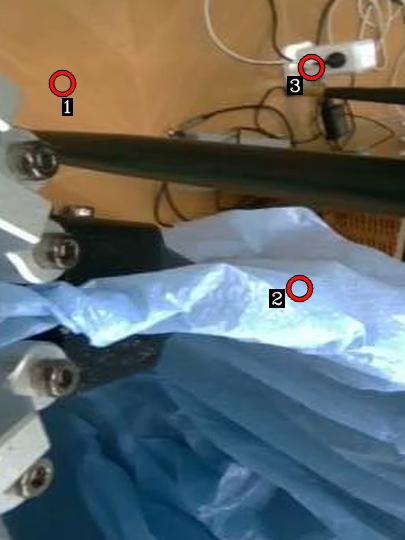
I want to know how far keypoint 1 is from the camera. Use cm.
Looks like 82.5 centimetres.
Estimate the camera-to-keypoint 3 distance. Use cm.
Roughly 111.3 centimetres from the viewpoint.
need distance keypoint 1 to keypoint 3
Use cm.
About 52.0 centimetres.
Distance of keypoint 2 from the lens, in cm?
It's 9.3 centimetres away.
